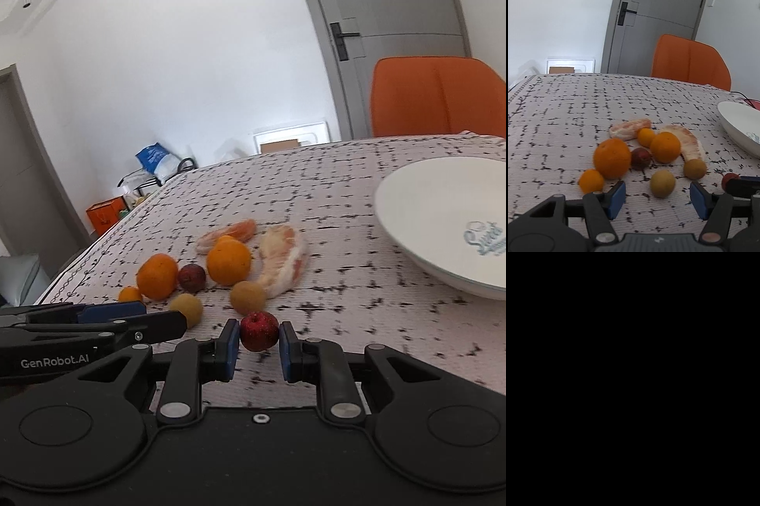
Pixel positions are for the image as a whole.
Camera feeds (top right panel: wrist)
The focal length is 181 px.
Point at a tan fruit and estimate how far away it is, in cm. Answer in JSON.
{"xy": [662, 183], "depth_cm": 17.4}
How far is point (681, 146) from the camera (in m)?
0.247
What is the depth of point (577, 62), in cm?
141.6
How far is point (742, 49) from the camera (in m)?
1.093
